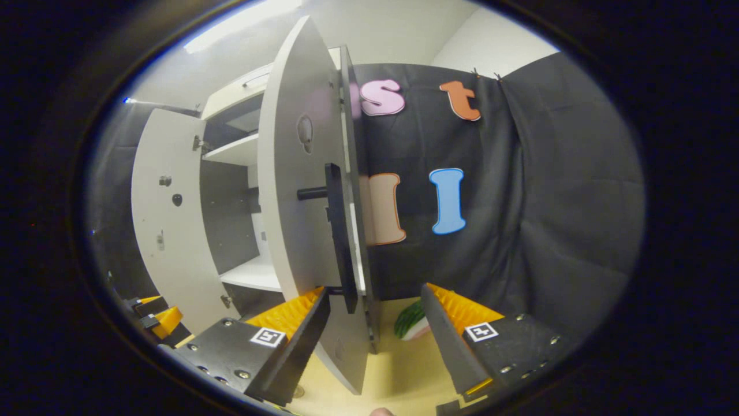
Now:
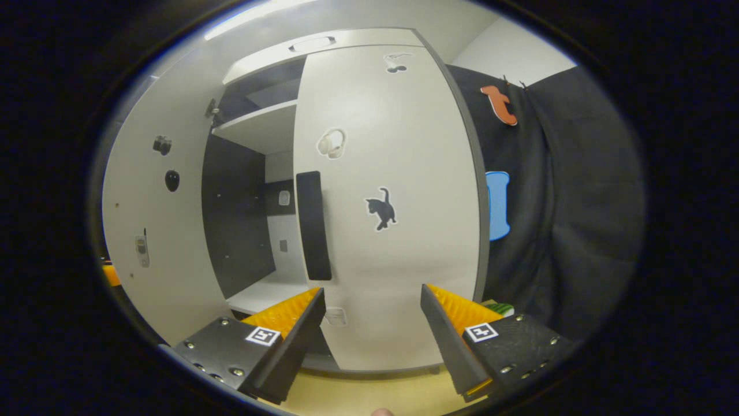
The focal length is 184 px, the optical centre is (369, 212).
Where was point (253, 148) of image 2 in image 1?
[236, 163]
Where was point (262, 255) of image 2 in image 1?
[248, 243]
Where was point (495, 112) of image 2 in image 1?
[453, 108]
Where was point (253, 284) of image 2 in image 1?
[241, 264]
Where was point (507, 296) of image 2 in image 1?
[470, 289]
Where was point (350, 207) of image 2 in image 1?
[270, 212]
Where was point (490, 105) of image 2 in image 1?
[448, 102]
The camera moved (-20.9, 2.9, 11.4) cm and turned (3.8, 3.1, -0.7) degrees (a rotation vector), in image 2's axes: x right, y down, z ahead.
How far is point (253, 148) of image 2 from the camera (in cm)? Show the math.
In image 1: (236, 163)
Lens distortion: too large to triangulate
Depth by eye: about 42.8 cm
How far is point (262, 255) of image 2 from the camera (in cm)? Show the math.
In image 1: (248, 243)
Lens distortion: too large to triangulate
Depth by eye: about 45.9 cm
